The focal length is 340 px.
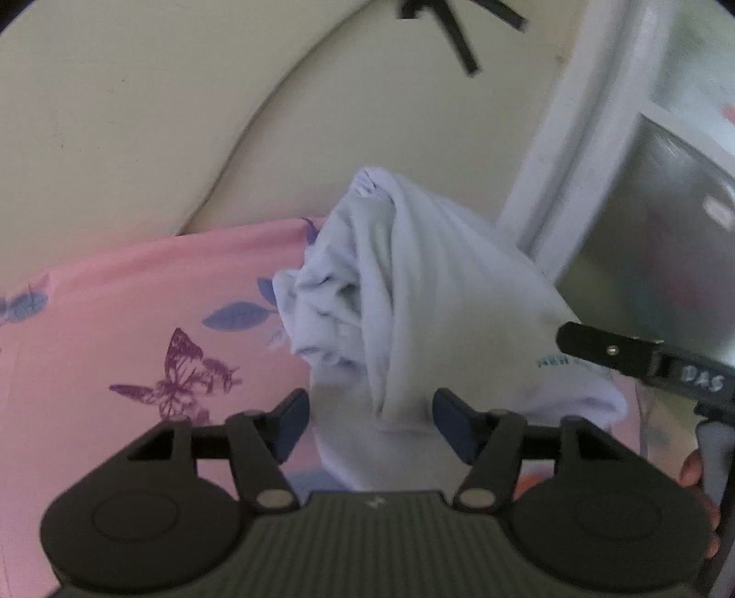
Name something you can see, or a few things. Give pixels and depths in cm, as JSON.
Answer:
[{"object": "pink printed bedsheet", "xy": [115, 322], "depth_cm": 18.4}]

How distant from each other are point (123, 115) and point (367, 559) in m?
0.264

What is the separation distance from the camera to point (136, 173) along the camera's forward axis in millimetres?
187

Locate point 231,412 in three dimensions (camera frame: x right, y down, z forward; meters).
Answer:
(-0.077, 0.052, 0.166)

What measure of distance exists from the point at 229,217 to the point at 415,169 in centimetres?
19.7

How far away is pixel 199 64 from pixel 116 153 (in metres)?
0.084

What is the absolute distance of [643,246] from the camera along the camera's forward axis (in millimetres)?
336

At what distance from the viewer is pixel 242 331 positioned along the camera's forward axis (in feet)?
0.695

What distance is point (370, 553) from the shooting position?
4.6cm

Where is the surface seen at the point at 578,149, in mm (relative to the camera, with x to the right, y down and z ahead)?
(272, -220, 359)

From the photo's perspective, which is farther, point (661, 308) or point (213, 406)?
point (661, 308)

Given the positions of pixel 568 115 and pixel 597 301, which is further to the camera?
pixel 597 301

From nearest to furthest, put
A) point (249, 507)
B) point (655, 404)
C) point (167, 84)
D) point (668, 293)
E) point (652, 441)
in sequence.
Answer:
point (249, 507), point (167, 84), point (652, 441), point (655, 404), point (668, 293)

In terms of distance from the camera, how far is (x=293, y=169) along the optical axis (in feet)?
0.867

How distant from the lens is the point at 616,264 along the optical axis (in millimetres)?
375

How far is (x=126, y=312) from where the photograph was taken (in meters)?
0.194

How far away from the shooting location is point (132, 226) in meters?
0.210

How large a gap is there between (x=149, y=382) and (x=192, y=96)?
0.190 meters
